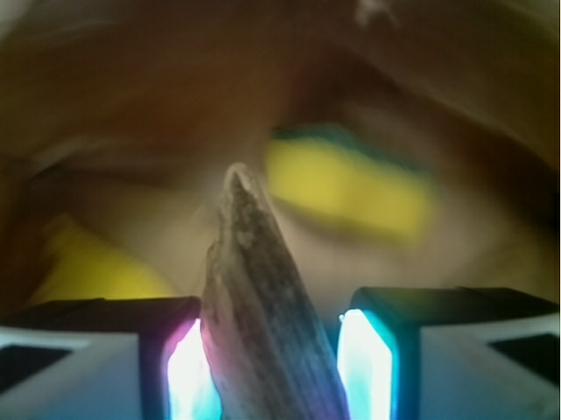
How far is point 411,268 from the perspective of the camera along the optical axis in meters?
0.130

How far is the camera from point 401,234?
0.133m

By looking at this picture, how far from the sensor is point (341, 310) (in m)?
0.131

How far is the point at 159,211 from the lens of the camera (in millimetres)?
143

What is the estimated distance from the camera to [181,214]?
0.465ft

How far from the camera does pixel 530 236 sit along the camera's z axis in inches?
4.94

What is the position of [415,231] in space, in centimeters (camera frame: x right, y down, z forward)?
(6.9, 0.8, 13.2)

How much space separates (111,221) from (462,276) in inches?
6.70

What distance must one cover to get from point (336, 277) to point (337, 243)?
0.016 meters

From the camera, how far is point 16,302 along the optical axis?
0.139 meters

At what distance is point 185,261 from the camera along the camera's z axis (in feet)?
0.449

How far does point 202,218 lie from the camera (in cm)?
14.0

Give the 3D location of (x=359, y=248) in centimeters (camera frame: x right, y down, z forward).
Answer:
(4.3, 1.6, 13.4)

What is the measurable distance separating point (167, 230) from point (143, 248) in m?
0.015

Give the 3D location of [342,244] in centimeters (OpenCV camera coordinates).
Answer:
(3.5, 1.4, 13.5)

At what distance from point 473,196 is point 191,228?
13.6 centimetres

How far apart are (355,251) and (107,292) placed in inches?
4.76
